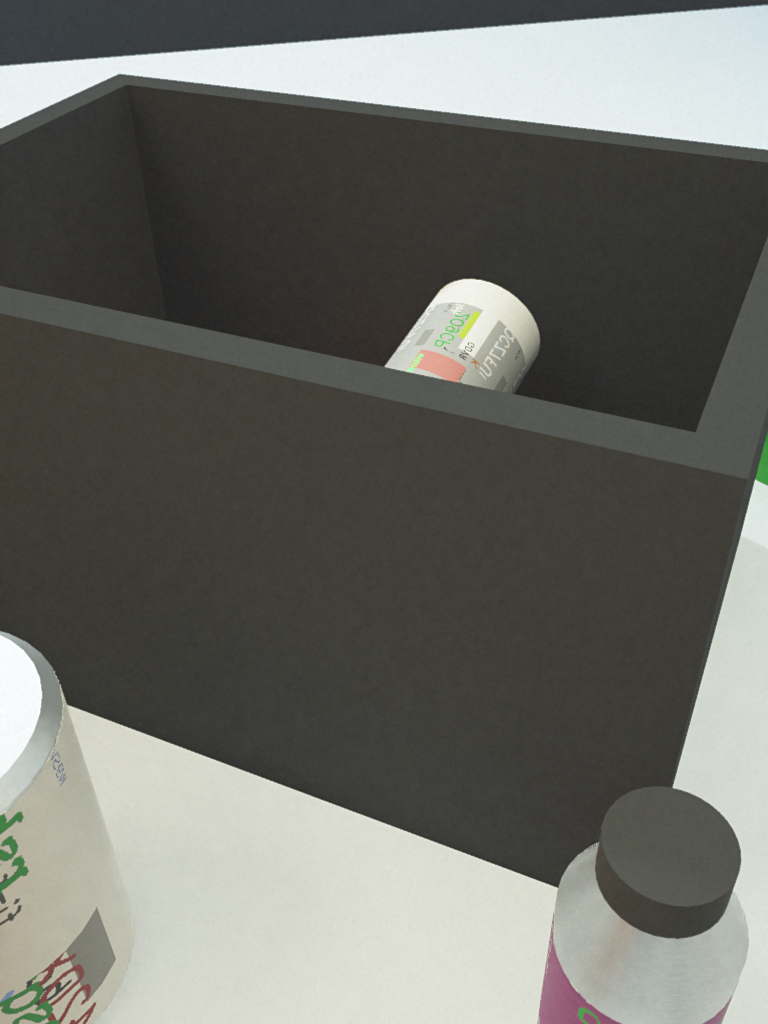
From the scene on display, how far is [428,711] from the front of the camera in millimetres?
299

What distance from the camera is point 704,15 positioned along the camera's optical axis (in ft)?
3.890

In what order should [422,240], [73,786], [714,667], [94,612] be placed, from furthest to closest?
[422,240]
[714,667]
[94,612]
[73,786]

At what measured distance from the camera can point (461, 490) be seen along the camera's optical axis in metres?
0.244

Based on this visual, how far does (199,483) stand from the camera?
282mm

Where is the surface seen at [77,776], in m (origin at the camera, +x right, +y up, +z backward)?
(-0.078, -0.067, -0.258)

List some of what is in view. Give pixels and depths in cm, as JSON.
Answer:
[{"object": "bottle", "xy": [648, 918], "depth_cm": 21.8}]

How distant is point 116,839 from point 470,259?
0.259 metres

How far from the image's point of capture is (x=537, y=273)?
409 millimetres

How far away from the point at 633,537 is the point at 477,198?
0.215 meters

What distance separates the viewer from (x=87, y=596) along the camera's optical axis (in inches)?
13.33

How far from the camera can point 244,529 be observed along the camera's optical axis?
285mm

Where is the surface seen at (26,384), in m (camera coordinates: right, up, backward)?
(-0.101, 0.036, -0.288)

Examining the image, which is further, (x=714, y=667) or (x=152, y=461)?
(x=714, y=667)

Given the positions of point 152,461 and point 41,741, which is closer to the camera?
point 41,741

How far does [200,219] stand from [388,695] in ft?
0.855

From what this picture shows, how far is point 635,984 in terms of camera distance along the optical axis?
0.741 feet

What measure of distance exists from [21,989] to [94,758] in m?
0.115
